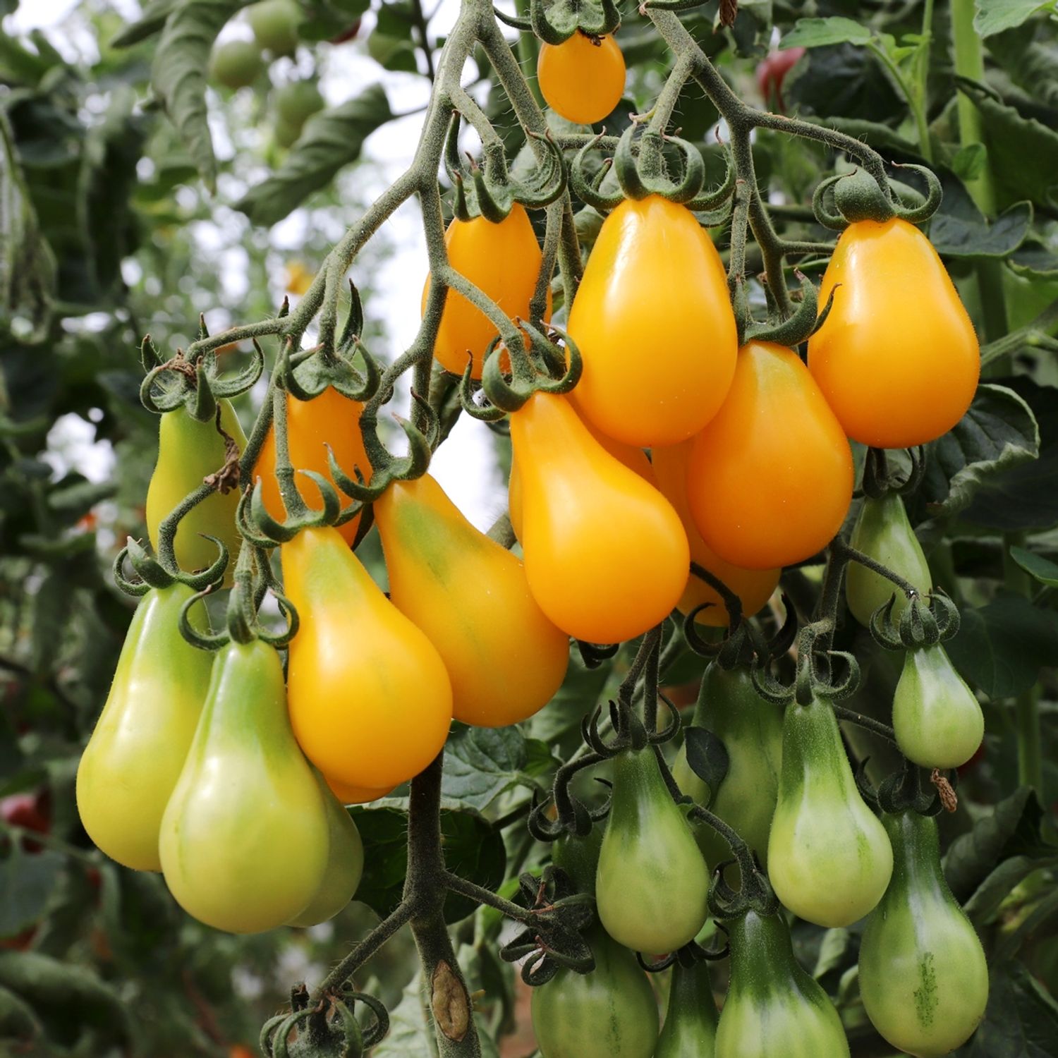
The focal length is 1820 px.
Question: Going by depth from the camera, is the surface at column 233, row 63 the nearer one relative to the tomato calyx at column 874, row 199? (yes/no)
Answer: No

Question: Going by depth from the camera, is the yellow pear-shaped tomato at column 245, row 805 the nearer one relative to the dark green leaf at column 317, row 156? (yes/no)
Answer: Yes

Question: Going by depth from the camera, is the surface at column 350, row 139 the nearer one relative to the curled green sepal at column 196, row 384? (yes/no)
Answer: No

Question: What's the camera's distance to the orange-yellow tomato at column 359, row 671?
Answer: 30.3 centimeters

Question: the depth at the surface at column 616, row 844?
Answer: 34.6 centimeters

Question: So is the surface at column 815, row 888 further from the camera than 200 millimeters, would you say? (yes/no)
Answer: Yes

